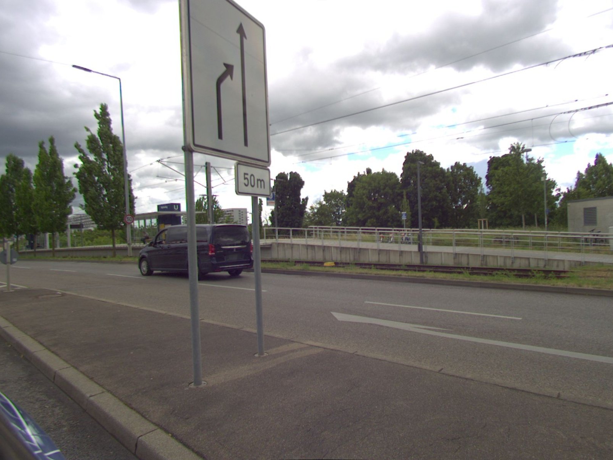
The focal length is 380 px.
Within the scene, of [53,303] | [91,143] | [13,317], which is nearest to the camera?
[13,317]

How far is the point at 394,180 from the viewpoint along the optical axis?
4390cm

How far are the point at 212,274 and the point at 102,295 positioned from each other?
122 inches

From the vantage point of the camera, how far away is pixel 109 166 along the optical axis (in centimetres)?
2644

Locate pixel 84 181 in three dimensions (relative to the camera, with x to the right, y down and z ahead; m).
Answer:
(-14.50, -3.06, 25.74)

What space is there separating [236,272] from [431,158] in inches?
1531

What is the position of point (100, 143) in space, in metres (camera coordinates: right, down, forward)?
(-14.16, -5.83, 27.09)

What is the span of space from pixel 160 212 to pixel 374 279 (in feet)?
95.3

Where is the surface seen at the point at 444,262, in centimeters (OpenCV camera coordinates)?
(631, 145, 1714)

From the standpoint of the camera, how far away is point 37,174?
123 ft

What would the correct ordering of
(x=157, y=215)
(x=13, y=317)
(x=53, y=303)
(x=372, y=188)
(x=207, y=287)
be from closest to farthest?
(x=13, y=317) → (x=53, y=303) → (x=207, y=287) → (x=157, y=215) → (x=372, y=188)

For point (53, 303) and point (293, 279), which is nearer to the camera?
point (53, 303)

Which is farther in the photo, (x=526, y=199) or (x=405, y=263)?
(x=526, y=199)

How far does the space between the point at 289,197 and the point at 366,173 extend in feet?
44.6

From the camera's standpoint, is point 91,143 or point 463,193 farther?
point 463,193

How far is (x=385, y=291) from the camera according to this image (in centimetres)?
946

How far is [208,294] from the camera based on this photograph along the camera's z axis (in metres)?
9.97

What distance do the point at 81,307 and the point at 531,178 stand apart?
36442 mm

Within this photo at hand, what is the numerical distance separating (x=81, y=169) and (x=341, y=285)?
23393mm

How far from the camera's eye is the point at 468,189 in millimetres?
47872

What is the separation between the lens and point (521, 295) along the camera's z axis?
8.17 m

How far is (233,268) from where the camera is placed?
38.6ft

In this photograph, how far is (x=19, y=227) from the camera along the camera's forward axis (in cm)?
3990
